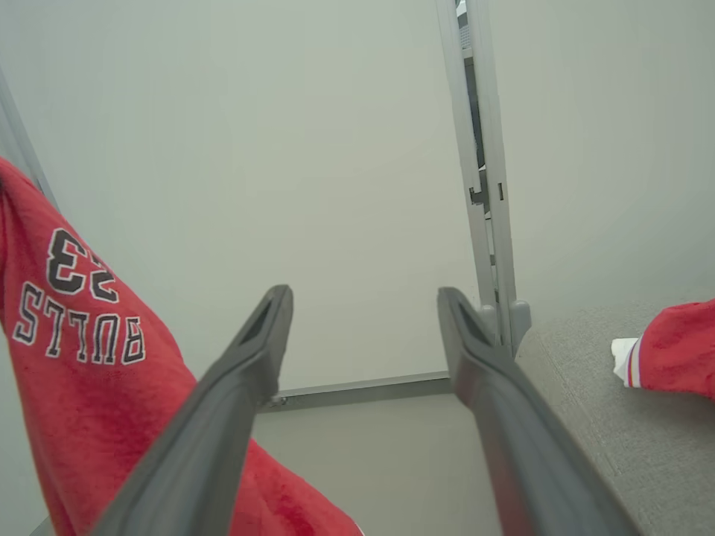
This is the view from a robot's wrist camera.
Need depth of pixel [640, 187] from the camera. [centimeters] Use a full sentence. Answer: From the viewpoint of this photo, pixel [640, 187] is 69.6 centimeters away.
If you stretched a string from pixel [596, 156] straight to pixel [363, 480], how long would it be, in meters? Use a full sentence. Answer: The segment joining pixel [596, 156] and pixel [363, 480] has a length of 0.778 meters.
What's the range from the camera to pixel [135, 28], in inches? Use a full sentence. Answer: Looking through the camera, pixel [135, 28] is about 28.2 inches away.
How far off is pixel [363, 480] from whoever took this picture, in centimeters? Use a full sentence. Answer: The estimated depth of pixel [363, 480] from the camera is 72.6 centimeters.
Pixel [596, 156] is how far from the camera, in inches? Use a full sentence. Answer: The camera is separated from pixel [596, 156] by 27.2 inches.
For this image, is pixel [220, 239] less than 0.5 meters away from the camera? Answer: no
